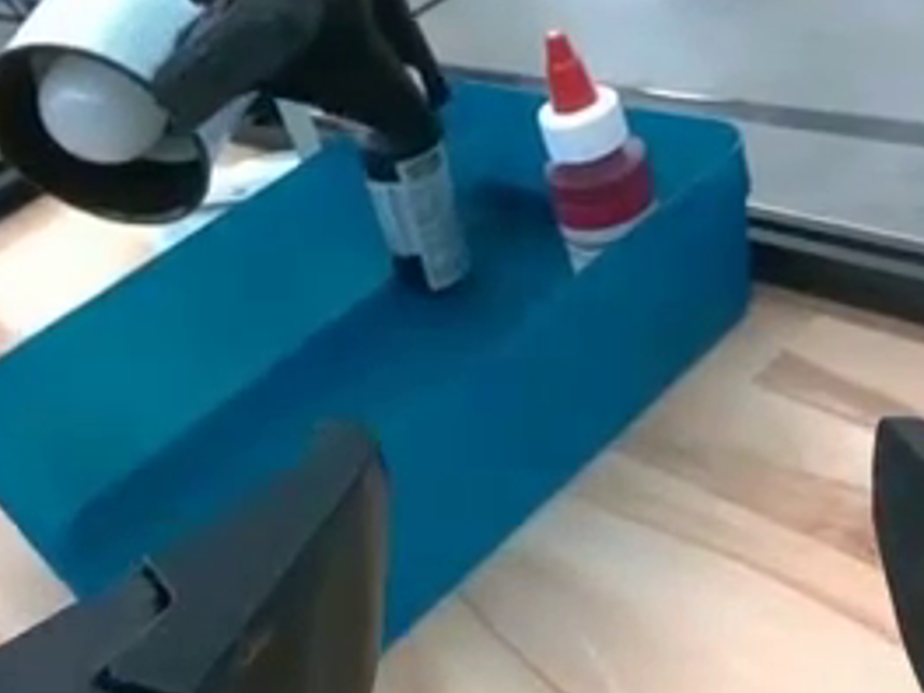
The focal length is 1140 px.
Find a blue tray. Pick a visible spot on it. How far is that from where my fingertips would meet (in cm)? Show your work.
Where the fingertips would meet: pixel (635, 460), depth ≈ 10.9 cm
Blue tray: pixel (138, 418), depth ≈ 44.7 cm
Forward = object depth - fingertip depth = 44.7 - 10.9 = 33.8 cm
Right of the fingertips ≈ -16.3 cm
Down from the fingertips ≈ 4.1 cm
Total distance = sqrt(forward^2 + right^2 + down^2) = sqrt(33.8^2 + (-16.3)^2 + 4.1^2) = 37.7 cm
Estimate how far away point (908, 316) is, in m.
0.387
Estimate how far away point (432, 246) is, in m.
0.482
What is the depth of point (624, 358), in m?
0.370
